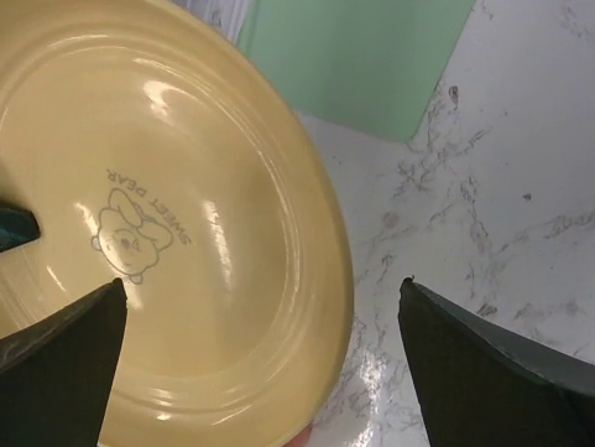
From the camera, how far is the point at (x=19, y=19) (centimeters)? Looks like 16.5 centimeters.
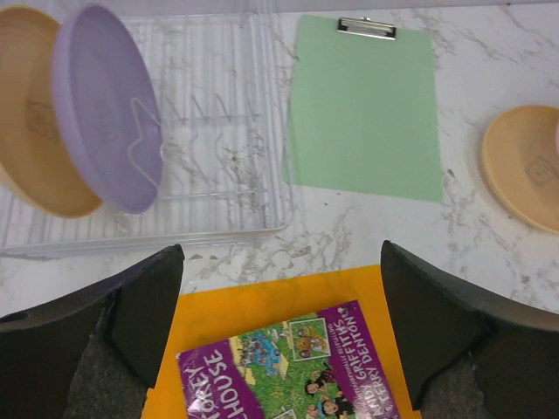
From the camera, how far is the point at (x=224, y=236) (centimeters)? Looks like 40.8 centimeters.
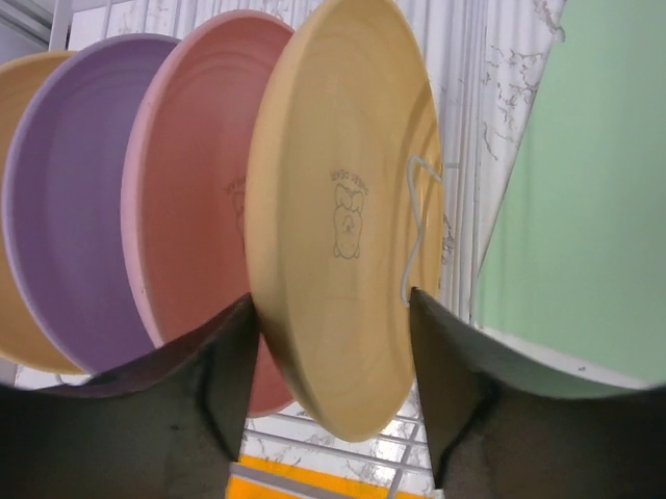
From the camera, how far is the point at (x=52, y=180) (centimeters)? Looks like 18.1 centimeters.
